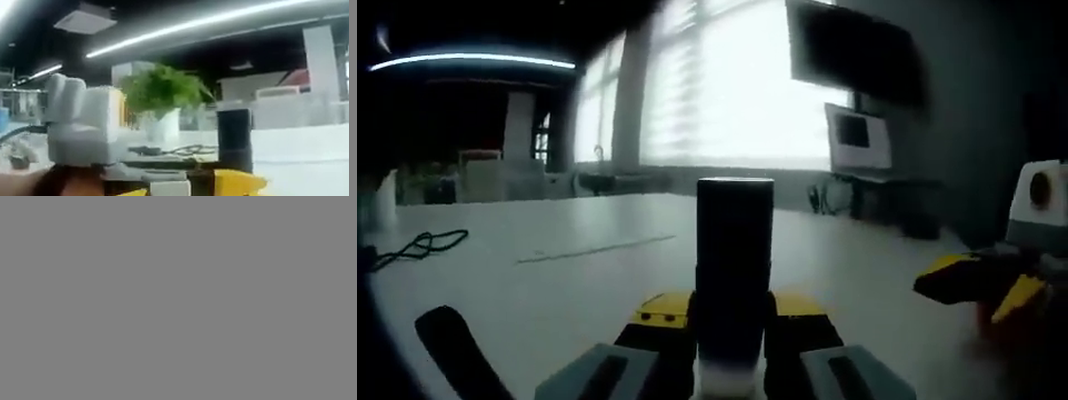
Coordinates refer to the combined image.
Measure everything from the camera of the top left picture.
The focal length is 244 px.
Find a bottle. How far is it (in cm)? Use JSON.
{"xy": [233, 135], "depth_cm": 21.7}
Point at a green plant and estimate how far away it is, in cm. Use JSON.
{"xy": [156, 92], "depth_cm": 91.4}
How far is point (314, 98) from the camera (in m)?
1.326
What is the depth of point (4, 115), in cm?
107.2
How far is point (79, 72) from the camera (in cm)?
485.1
